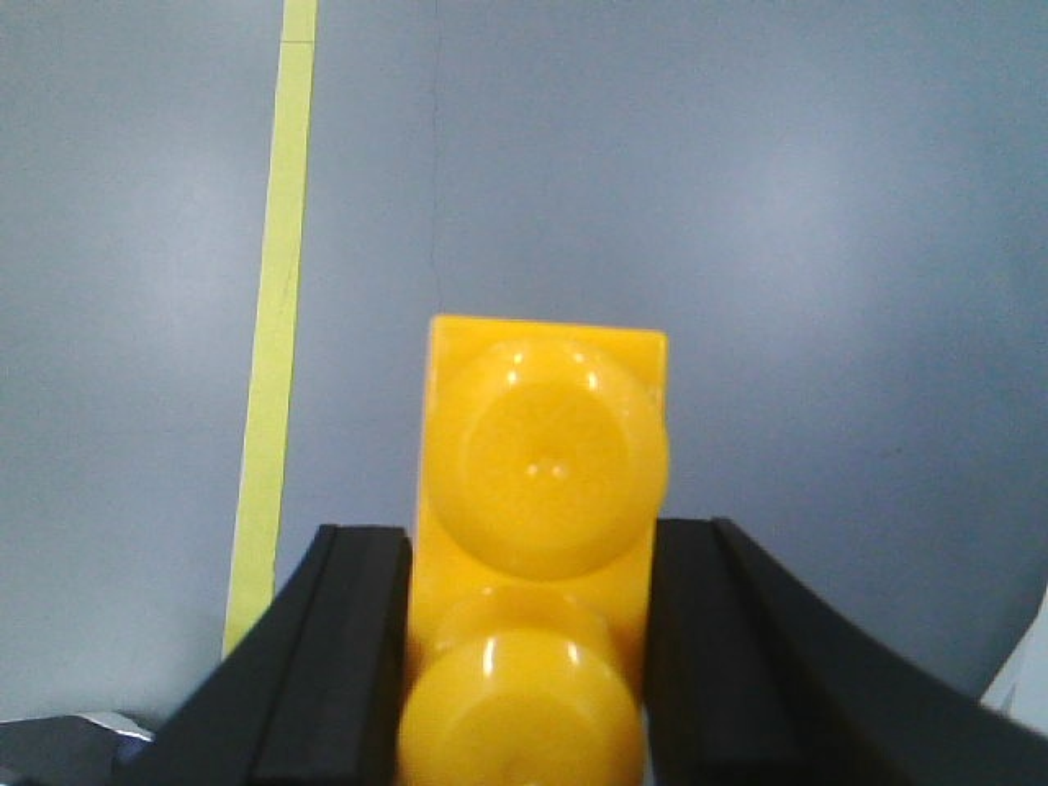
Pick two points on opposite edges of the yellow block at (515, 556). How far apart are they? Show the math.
True span: about 3.1 cm
Opposite edges: (417, 549), (649, 567)
Span in the image = sqrt((649 - 417)^2 + (567 - 549)^2) = 233 px
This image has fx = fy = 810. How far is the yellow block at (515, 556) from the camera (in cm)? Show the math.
Distance = focal length * true span / span in the image = 810 * 3.1 / 233 = 10.8 cm
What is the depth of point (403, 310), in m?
1.179
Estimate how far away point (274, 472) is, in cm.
107.7
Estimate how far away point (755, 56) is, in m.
1.411
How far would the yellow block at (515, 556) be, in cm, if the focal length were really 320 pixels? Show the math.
Distance = focal length * true span / span in the image = 320 * 3.1 / 233 = 4.3 cm
